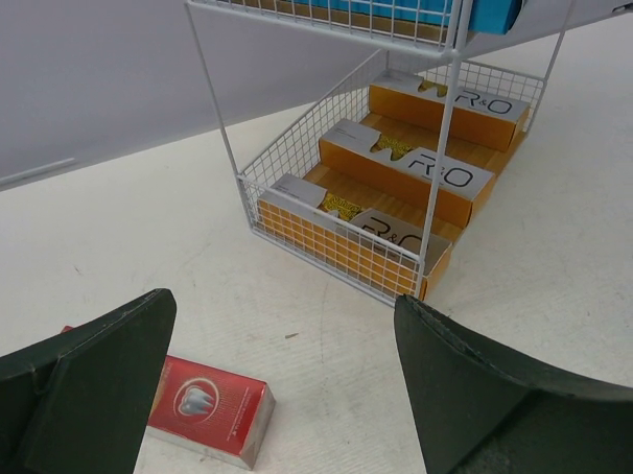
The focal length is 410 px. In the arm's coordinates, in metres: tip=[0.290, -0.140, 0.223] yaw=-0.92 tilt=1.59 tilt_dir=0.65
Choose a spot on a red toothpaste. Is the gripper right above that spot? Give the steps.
Red toothpaste: pixel (211, 411)
Spot straight below the gripper: (319, 457)
Error right in the picture ≈ -0.076 m
Error up in the picture ≈ 0.021 m
Picture right, in the arm's axes = (cos(yaw), sin(yaw)) = (cos(-0.92), sin(-0.92)) = (0.606, -0.796)
Picture up, in the arm's axes = (-sin(yaw), cos(yaw)) = (0.796, 0.606)
Move = error right · picture right + error up · picture up = -0.076 · (0.606, -0.796) + 0.021 · (0.796, 0.606) = (-0.029, 0.073) m
Goal = tip + move = (0.290, -0.140) + (-0.029, 0.073) = (0.261, -0.067) m
Length of the move = √((-0.029)² + 0.073²) = 0.079 m
Lined up (within 0.02 m)? 0.079 ≥ 0.02, so no
